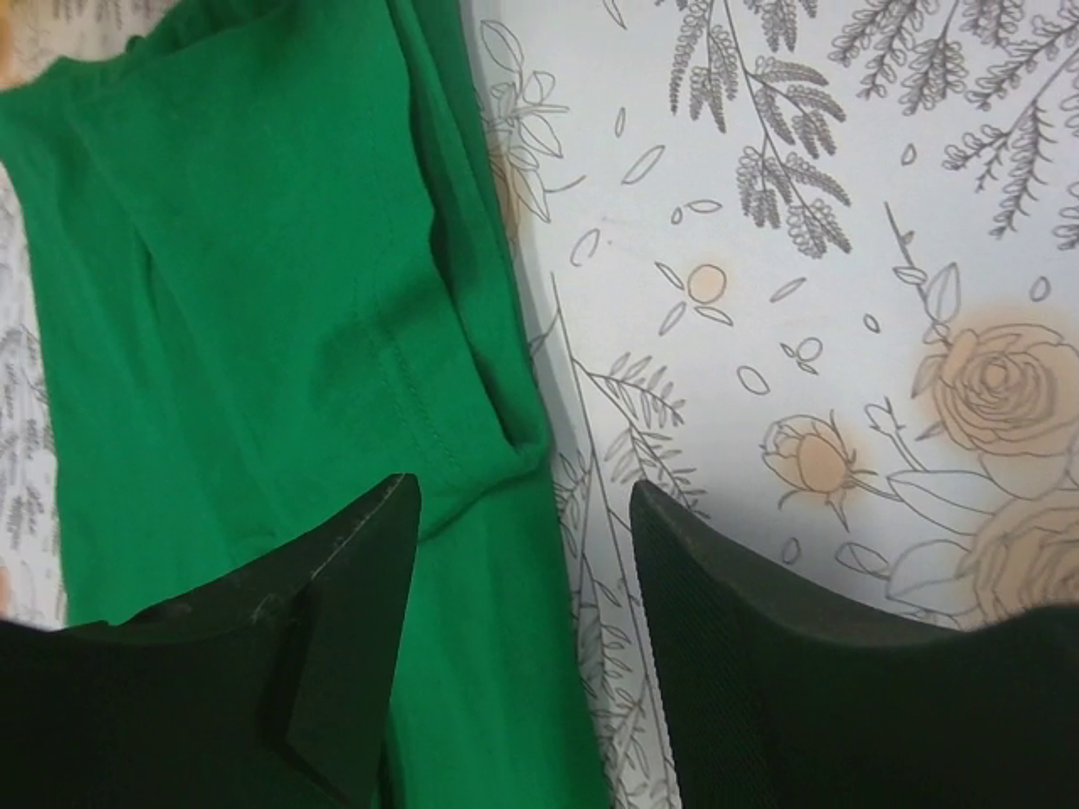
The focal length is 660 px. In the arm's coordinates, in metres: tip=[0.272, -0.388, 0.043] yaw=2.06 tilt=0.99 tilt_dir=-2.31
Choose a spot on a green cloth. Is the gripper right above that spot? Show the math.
Green cloth: pixel (279, 316)
Going straight down, the gripper lands at: (569, 482)
Error right in the picture ≈ -0.089 m
Error up in the picture ≈ 0.047 m
Picture right, in the arm's axes = (cos(yaw), sin(yaw)) = (cos(2.06), sin(2.06)) = (-0.470, 0.883)
Picture up, in the arm's axes = (-sin(yaw), cos(yaw)) = (-0.883, -0.470)
Move = error right * picture right + error up * picture up = -0.089 * (-0.470, 0.883) + 0.047 * (-0.883, -0.470) = (0.000, -0.101) m
Target = tip + move = (0.272, -0.388) + (0.000, -0.101) = (0.272, -0.489) m
Distance to move = sqrt(0.000^2 + (-0.101)^2) = 0.101 m
Lined up (within 0.02 m)? 0.101 >= 0.02, so no
